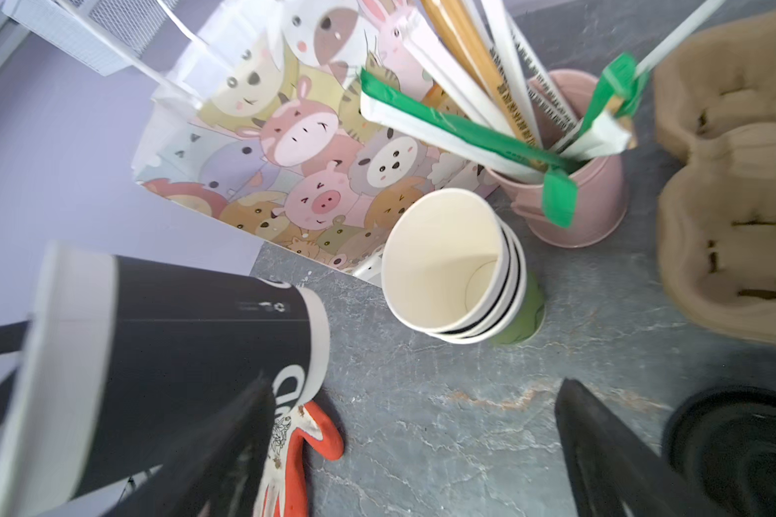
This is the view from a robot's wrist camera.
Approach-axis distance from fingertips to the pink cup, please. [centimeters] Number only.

16.6

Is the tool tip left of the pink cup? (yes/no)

Yes

